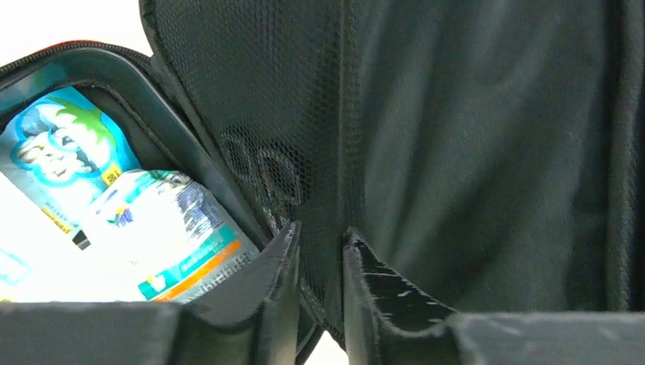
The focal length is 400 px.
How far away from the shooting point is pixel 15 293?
0.224m

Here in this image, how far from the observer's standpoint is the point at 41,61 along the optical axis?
20.3 cm

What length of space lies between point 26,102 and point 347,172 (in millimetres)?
237

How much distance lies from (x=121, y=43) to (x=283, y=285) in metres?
0.275

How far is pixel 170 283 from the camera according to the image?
27.6cm

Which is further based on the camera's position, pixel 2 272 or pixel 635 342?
pixel 2 272

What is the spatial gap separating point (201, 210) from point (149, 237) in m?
0.043

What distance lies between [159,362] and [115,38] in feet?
1.048

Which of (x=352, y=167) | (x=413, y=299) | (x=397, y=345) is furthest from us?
(x=352, y=167)

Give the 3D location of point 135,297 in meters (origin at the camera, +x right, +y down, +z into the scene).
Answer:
(-0.126, 0.078, 0.264)

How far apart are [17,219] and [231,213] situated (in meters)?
0.135

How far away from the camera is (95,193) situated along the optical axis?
259 millimetres

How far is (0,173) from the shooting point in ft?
0.718

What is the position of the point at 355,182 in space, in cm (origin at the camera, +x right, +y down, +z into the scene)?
(1.1, 0.0, 12.9)

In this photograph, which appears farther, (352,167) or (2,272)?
(2,272)

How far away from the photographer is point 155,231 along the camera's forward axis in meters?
0.271

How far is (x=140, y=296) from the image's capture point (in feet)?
0.869

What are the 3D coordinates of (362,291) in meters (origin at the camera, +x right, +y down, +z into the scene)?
(0.009, 0.024, 0.088)

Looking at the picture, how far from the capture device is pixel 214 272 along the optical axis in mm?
293

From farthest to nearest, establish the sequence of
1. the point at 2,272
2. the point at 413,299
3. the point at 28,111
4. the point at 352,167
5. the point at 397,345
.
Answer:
the point at 28,111, the point at 2,272, the point at 352,167, the point at 413,299, the point at 397,345

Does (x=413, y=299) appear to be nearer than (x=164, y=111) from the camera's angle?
Yes

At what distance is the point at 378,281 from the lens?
9.2 cm

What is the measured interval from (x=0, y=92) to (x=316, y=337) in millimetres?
244
